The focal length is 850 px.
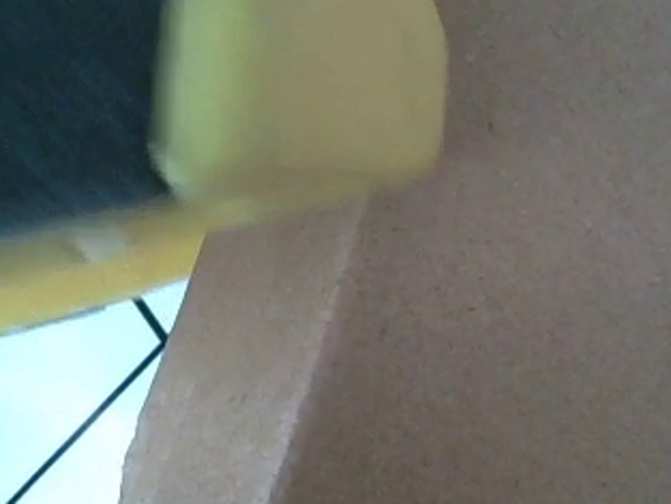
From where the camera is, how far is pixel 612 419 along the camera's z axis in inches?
3.70

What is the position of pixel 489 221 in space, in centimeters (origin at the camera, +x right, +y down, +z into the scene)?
(1.6, -0.3, 9.0)

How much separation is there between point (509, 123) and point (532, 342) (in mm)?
23

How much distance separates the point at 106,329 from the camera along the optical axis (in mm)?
335

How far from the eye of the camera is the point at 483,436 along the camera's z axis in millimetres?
87

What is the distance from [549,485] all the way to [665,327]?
0.024 meters

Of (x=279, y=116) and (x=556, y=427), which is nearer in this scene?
(x=279, y=116)

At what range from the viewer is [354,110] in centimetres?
6.3

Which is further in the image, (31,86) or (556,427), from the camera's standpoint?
(556,427)

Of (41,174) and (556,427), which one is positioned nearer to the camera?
(41,174)

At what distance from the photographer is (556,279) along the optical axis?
0.304ft

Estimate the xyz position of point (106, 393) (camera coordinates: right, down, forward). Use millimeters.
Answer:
(-88, 54, 319)

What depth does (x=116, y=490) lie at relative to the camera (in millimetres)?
295

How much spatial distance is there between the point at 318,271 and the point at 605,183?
0.034m

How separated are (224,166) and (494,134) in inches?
1.83

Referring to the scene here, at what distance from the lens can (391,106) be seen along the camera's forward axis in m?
0.069

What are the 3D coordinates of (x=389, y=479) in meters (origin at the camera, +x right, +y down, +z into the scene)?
(0.005, 0.023, 0.083)

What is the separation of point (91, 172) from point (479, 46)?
54mm

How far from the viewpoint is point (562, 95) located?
0.095 m

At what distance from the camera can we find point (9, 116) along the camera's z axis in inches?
1.83
